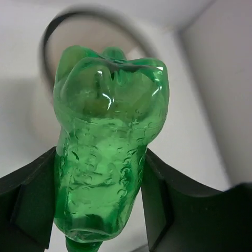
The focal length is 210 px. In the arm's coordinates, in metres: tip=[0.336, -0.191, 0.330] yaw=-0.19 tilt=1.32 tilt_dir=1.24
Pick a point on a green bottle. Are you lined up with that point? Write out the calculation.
Green bottle: pixel (109, 157)
Where the gripper would land if lowered straight down: (31, 193)
Error right in the picture ≈ -0.015 m (as if seen from straight overhead; perspective puts the point's pixel right of the landing spot)
Error up in the picture ≈ -0.017 m (as if seen from straight overhead; perspective puts the point's pixel above the landing spot)
Picture right, in the arm's axes = (cos(yaw), sin(yaw)) = (cos(-0.19), sin(-0.19)) = (0.982, -0.189)
Picture up, in the arm's axes = (-sin(yaw), cos(yaw)) = (0.189, 0.982)
Move = error right * picture right + error up * picture up = -0.015 * (0.982, -0.189) + (-0.017) * (0.189, 0.982) = (-0.018, -0.014) m
Goal = tip + move = (0.336, -0.191) + (-0.018, -0.014) = (0.318, -0.205) m
Length of the move = sqrt((-0.018)^2 + (-0.014)^2) = 0.023 m
Lined up (within 0.02 m)? 0.023 >= 0.02, so no
